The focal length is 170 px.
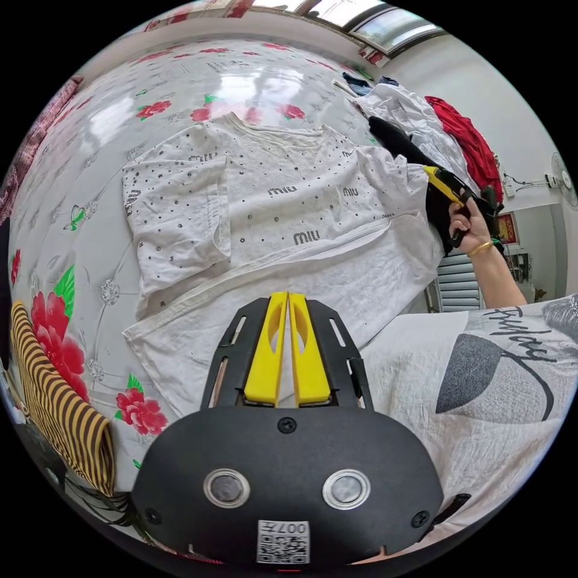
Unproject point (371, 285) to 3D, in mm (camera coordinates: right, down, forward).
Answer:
(138, -15, 267)

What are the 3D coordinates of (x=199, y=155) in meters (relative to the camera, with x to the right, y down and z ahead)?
(-0.130, -0.198, 0.174)

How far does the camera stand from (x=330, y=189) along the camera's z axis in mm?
248

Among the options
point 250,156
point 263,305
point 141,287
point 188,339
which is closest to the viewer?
point 263,305

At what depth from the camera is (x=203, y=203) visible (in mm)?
173

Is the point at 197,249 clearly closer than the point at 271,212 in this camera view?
Yes

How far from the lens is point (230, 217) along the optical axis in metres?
0.184

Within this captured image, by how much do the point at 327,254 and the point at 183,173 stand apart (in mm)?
224

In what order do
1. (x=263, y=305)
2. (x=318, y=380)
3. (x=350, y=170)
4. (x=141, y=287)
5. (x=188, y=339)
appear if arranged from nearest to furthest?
(x=318, y=380), (x=263, y=305), (x=141, y=287), (x=188, y=339), (x=350, y=170)

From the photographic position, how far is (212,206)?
17.6 centimetres

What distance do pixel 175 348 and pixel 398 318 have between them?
0.350 m

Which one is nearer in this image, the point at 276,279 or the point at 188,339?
the point at 188,339

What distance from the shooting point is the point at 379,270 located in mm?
279

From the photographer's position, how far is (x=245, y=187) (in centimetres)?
19.9

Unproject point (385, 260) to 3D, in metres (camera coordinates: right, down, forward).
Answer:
(0.181, -0.064, 0.289)

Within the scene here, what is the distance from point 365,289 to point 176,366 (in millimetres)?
287

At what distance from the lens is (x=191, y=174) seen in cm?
15.4

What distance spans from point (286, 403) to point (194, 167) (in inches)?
12.94

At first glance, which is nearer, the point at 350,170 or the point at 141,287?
the point at 141,287

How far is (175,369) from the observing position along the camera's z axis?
0.516 feet

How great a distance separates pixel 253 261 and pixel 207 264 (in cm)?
5.6

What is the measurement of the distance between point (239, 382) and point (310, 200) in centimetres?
24.7

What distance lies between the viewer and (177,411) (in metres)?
0.150
